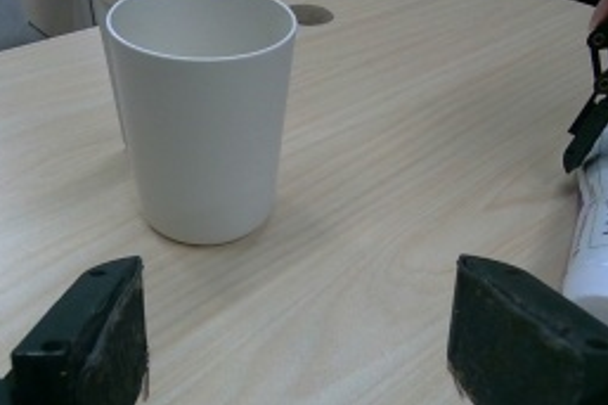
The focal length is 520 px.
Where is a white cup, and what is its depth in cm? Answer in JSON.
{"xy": [197, 36], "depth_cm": 23.9}
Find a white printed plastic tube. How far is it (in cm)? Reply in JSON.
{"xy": [604, 278], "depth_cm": 20.3}
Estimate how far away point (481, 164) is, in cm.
30.7
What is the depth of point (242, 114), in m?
0.195
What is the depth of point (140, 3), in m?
0.218
